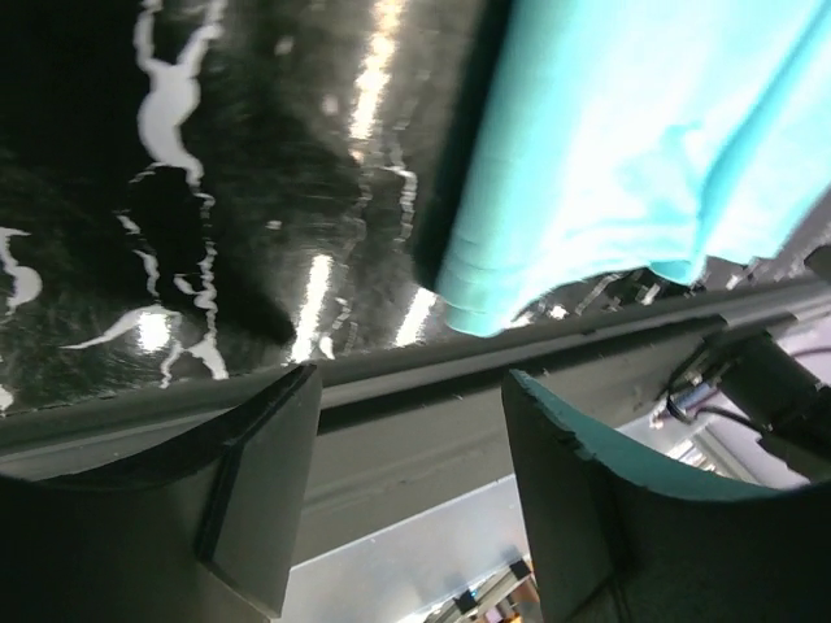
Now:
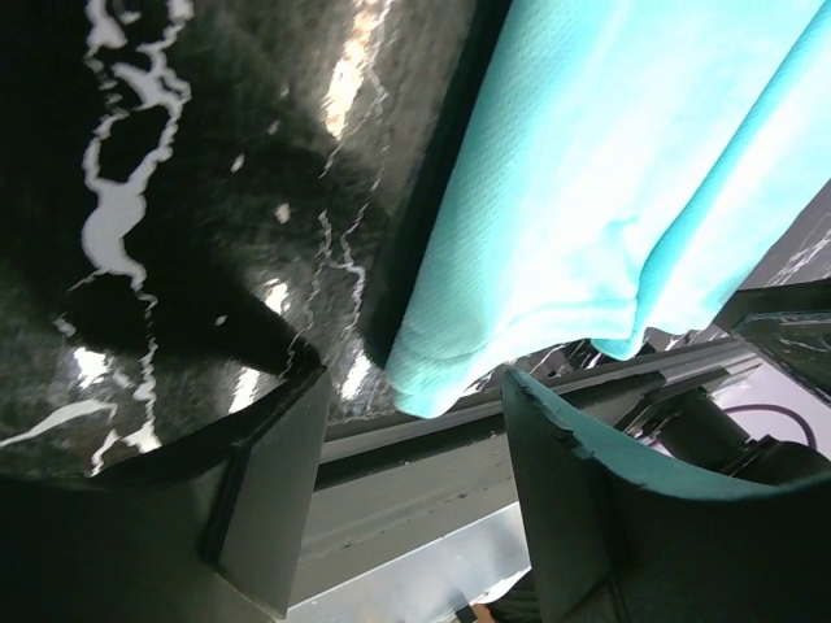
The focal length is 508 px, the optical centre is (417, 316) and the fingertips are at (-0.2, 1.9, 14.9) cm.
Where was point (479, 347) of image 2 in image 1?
[530, 260]
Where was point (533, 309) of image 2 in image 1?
[586, 226]
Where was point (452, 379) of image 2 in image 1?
[505, 294]
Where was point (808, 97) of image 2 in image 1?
out of view
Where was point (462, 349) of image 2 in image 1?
[514, 259]
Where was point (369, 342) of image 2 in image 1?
[418, 259]
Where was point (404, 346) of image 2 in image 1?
[455, 258]
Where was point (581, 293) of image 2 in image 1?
[637, 209]
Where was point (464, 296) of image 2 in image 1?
[515, 200]
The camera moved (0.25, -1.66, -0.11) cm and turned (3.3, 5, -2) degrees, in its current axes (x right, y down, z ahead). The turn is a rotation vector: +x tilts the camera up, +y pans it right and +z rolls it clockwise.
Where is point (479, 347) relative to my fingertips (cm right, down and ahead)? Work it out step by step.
Same point in image 1: (530, 260)
Lens distortion: small
With the camera's turn undone = (530, 260) rotated by (-3.3, -5, 2) degrees = (485, 293)
Shift in y = 293 - 347 = -54 px
Pixels from centre = 293 - 316 = -23 px
Depth = (focal length · move down - pixels from centre · move ahead) / shift = (508 · (-1.66) - (-23) · (-0.11)) / (-54) = (-843.28 - 2.53) / (-54) = -845.81 / (-54) = 15.7 cm
Right of the camera = (x - centre x) · depth / focal length = (479 - 417) · 15.7 / 508 = 1.9 cm
Down from the camera = (y - centre y) · depth / focal length = (347 - 316) · 15.7 / 508 = 1.0 cm
Offset = (right, down, depth) - fingertips = (1.9, 1.0, 15.7) - (-0.2, 1.9, 14.9) = (2.1, -0.9, 0.8) cm
Would closing now pinch that exact spot? maybe
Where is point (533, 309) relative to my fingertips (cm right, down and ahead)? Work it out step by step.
Same point in image 1: (586, 226)
Lens distortion: small
With the camera's turn undone = (586, 226) rotated by (-3.3, -5, 2) degrees = (539, 263)
Shift in y = 263 - 309 = -46 px
Pixels from centre = 263 - 316 = -53 px
Depth = (focal length · move down - pixels from centre · move ahead) / shift = (508 · (-1.66) - (-53) · (-0.11)) / (-46) = (-843.28 - 5.83) / (-46) = -849.11 / (-46) = 18.5 cm
Right of the camera = (x - centre x) · depth / focal length = (533 - 417) · 18.5 / 508 = 4.2 cm
Down from the camera = (y - centre y) · depth / focal length = (309 - 316) · 18.5 / 508 = -0.3 cm
Offset = (right, down, depth) - fingertips = (4.2, -0.3, 18.5) - (-0.2, 1.9, 14.9) = (4.4, -2.2, 3.6) cm
Would closing now pinch that exact spot? no
